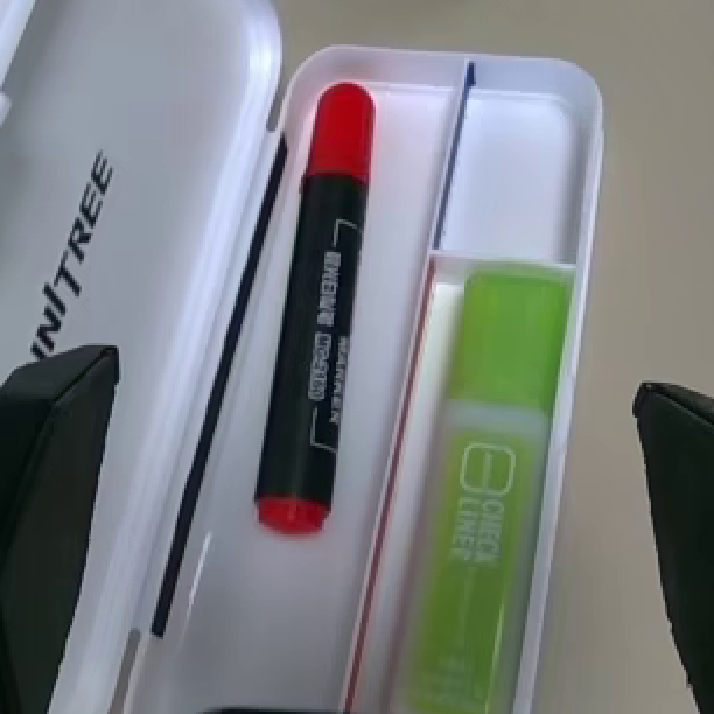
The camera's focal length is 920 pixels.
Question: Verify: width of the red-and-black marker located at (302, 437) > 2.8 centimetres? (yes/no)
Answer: No.

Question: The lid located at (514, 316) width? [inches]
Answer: 1.0 inches.

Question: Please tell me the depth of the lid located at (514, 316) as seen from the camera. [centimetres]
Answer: 22.4 centimetres.

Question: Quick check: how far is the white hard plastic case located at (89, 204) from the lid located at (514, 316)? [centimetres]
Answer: 10.3 centimetres.

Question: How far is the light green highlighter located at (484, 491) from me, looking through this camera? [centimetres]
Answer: 20.9 centimetres.

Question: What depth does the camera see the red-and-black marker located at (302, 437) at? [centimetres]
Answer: 21.8 centimetres.

